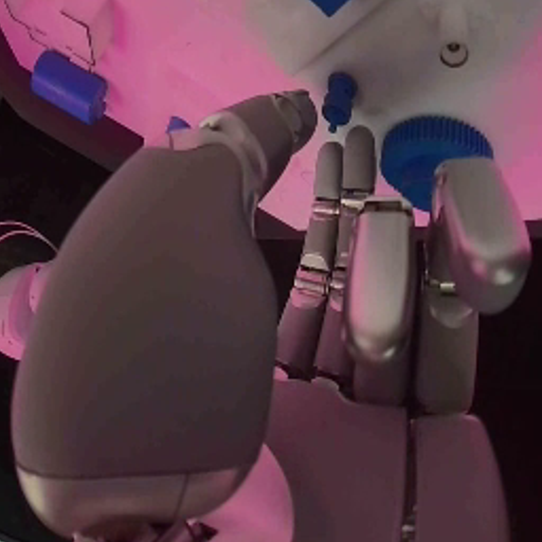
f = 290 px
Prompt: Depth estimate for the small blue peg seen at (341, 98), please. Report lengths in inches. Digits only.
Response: 4.3

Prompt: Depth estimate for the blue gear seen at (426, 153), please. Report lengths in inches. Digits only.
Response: 4.7

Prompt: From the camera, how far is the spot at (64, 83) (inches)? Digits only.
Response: 6.3

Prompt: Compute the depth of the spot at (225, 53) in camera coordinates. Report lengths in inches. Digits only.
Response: 4.8

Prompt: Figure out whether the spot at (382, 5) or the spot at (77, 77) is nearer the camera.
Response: spot at (382, 5)

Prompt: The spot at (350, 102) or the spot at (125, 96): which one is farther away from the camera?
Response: spot at (125, 96)

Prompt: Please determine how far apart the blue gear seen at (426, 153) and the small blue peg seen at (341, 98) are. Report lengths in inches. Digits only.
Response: 1.8

